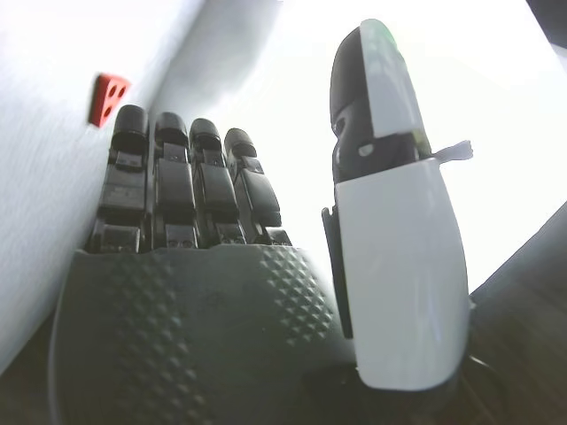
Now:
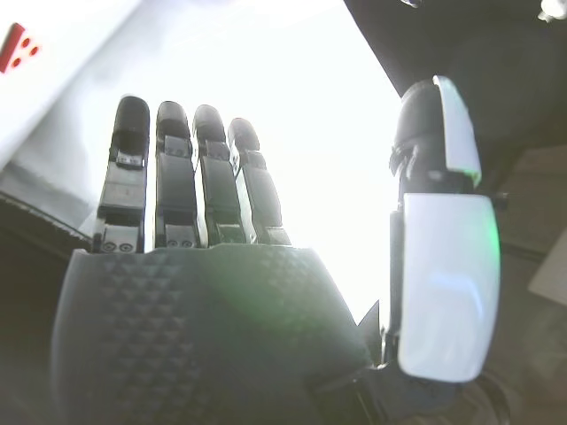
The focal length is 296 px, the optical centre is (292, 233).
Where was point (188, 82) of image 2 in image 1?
[272, 71]
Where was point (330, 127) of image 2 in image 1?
[445, 100]
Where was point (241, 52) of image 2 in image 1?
[332, 21]
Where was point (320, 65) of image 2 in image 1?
[435, 20]
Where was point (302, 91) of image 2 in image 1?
[409, 59]
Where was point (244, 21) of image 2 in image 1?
out of view
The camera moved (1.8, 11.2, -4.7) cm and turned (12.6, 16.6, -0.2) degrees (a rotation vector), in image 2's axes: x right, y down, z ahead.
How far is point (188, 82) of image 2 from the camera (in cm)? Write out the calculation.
Match in image 1: (272, 71)
Lens distortion: small
Without the rotation = (272, 71) rotated by (-12.6, -16.6, 0.2) degrees = (188, 141)
Disparity in y = 141 − 82 = 59 px
Pixels from centre = 141 − 233 = -92 px
Depth = (focal length × move down − pixels from centre × move ahead) / disparity = (296 × 11.2 − (-92) × (-4.7)) / 59 = (3315.2 − 432.4) / 59 = 2882.8 / 59 = 48.9 cm
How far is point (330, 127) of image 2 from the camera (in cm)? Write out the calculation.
Match in image 1: (445, 100)
Lens distortion: small
Without the rotation = (445, 100) rotated by (-12.6, -16.6, 0.2) degrees = (342, 181)
Disparity in y = 181 − 127 = 54 px
Pixels from centre = 181 − 233 = -52 px
Depth = (focal length × move down − pixels from centre × move ahead) / disparity = (296 × 11.2 − (-52) × (-4.7)) / 54 = (3315.2 − 244.4) / 54 = 3070.8 / 54 = 56.9 cm
